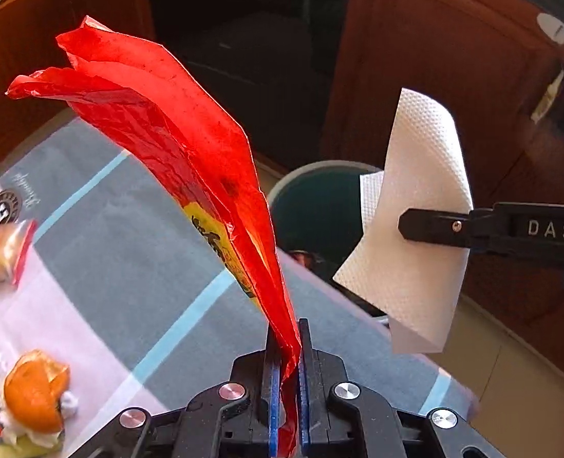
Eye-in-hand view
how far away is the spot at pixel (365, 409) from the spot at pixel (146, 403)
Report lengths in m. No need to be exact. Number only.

0.21

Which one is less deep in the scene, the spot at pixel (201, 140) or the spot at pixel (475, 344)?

spot at pixel (201, 140)

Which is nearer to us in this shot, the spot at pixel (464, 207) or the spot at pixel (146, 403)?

spot at pixel (464, 207)

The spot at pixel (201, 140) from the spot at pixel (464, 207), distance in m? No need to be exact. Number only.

0.15

